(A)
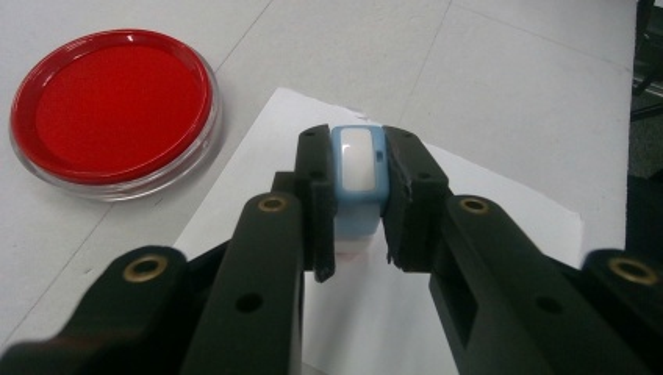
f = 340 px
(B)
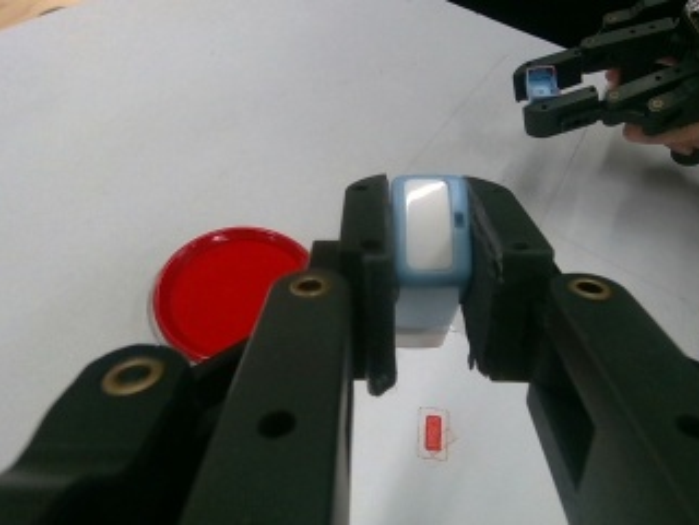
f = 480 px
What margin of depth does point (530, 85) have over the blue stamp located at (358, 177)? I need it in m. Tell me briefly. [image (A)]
0.080m.

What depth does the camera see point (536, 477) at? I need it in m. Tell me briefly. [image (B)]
Close to 0.198m.

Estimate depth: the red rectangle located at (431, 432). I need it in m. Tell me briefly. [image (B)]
It's about 0.206m away.

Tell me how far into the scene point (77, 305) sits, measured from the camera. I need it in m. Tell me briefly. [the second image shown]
The camera is 0.228m from point (77, 305).

